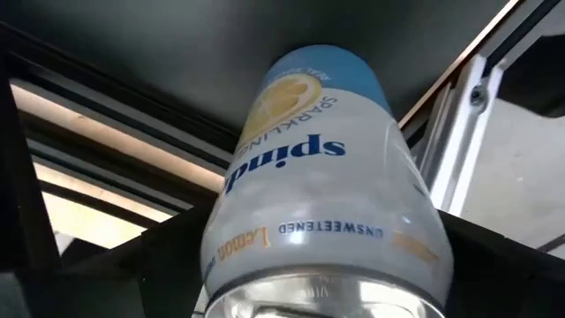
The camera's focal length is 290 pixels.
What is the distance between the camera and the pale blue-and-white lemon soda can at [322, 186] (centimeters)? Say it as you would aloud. six centimetres
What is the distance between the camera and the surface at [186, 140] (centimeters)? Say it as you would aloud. sixteen centimetres
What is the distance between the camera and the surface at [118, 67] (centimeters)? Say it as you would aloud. fifteen centimetres
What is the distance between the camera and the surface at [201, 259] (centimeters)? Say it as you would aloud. seven centimetres
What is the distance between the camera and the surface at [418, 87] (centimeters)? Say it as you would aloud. fifteen centimetres
